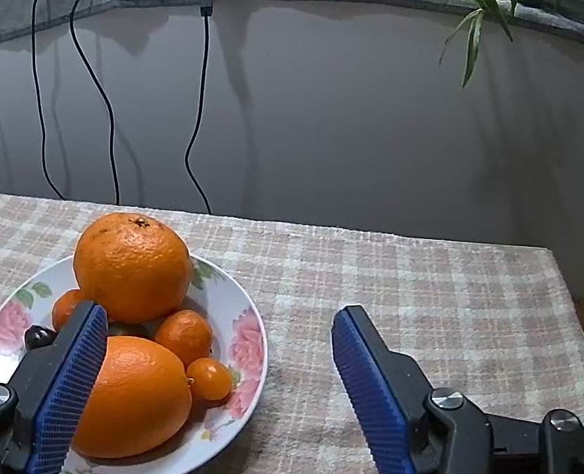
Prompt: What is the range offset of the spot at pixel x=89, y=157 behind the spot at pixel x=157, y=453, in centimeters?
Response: 35.8

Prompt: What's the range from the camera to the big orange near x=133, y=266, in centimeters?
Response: 22.7

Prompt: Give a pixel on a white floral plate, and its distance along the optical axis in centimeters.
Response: x=249, y=355, 24.7 centimetres

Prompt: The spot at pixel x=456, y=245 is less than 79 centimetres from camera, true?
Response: yes

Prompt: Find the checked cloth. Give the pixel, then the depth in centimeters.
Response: x=388, y=284, 33.8 centimetres

